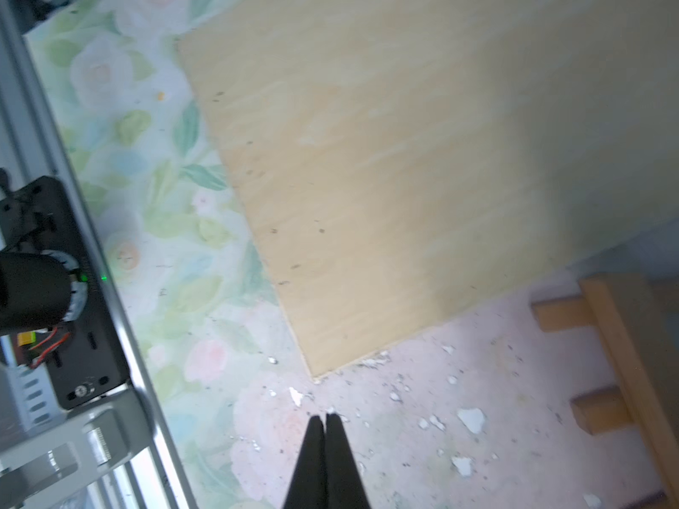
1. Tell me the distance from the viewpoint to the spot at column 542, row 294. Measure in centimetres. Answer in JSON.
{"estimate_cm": 23.7}
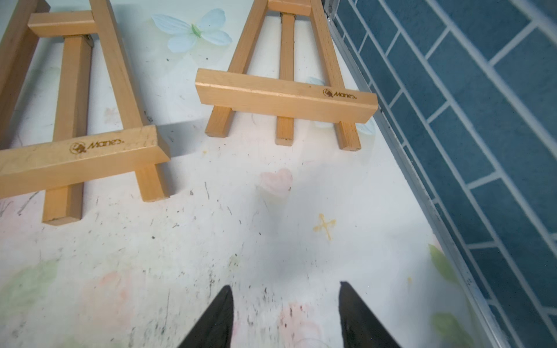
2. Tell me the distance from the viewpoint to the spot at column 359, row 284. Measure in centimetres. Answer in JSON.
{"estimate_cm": 19.0}
